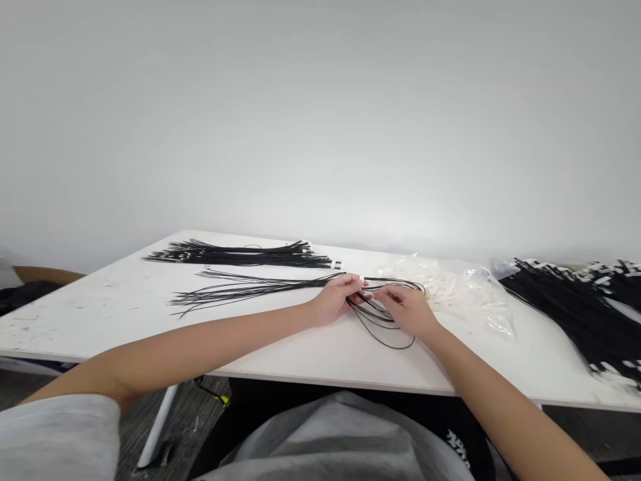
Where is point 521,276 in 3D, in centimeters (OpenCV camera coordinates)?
(51.3, 12.3, 48.2)

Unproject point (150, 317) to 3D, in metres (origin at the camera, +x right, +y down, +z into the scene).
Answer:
(-0.256, 0.154, 0.353)

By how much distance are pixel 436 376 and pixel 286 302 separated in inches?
10.10

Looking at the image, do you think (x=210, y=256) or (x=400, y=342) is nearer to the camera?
(x=400, y=342)

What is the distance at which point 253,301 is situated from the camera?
0.371 metres

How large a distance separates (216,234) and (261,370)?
0.469 metres

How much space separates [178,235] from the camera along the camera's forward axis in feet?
2.013

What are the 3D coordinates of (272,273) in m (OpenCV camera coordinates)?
(-0.100, 0.094, 0.463)

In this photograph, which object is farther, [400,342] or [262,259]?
[262,259]

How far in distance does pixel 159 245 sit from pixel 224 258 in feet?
0.566

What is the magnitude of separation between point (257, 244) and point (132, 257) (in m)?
0.251

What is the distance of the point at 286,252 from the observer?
0.542 meters

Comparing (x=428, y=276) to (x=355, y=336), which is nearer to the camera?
(x=355, y=336)

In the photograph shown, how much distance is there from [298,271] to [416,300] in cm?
25.7

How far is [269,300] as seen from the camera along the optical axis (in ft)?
1.208

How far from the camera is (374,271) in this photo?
18.80 inches

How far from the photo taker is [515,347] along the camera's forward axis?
0.328m

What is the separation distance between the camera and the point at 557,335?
1.147 feet

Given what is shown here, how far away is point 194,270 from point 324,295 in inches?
11.75

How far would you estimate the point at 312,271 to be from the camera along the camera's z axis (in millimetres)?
473

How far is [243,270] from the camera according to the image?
47.5 cm
